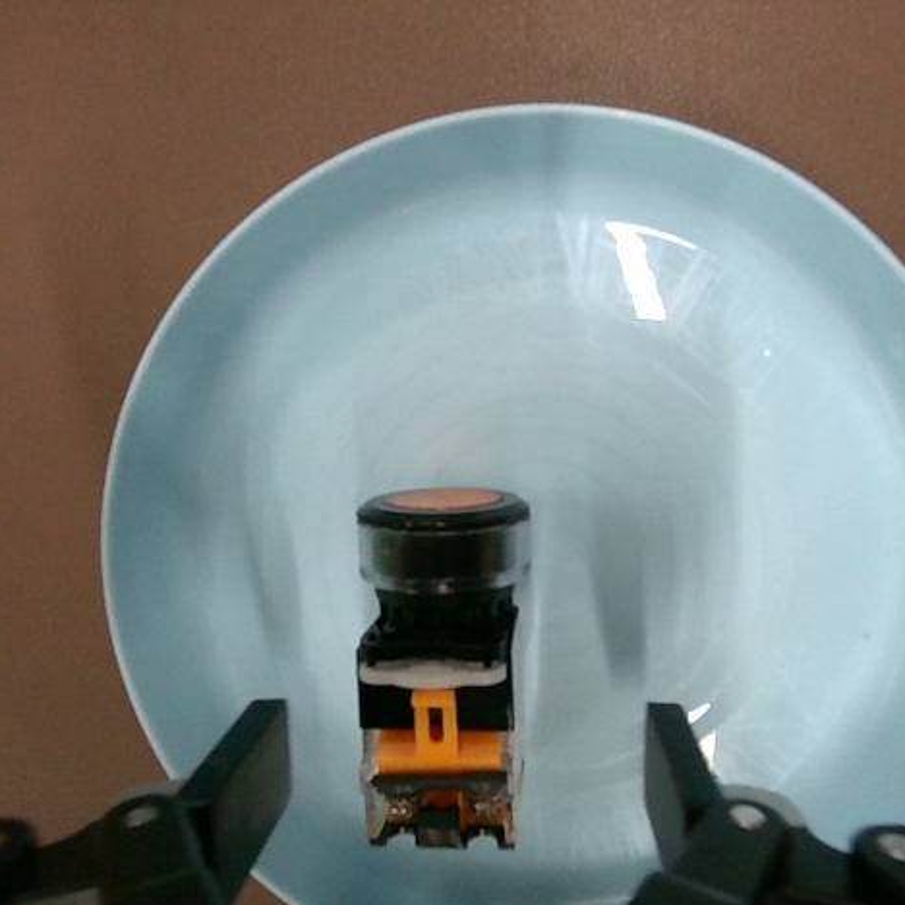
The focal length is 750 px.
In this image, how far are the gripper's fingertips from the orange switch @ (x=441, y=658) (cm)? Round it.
It measures 4 centimetres.

